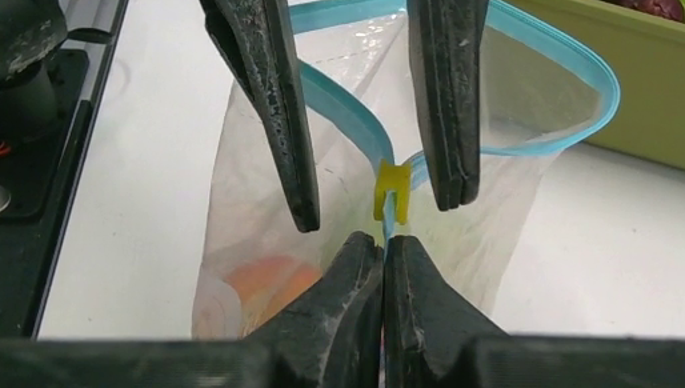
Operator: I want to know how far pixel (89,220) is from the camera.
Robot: Approximately 45.9 cm.
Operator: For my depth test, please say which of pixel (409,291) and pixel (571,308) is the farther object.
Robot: Pixel (571,308).
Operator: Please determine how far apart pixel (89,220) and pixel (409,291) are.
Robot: Approximately 41.0 cm.
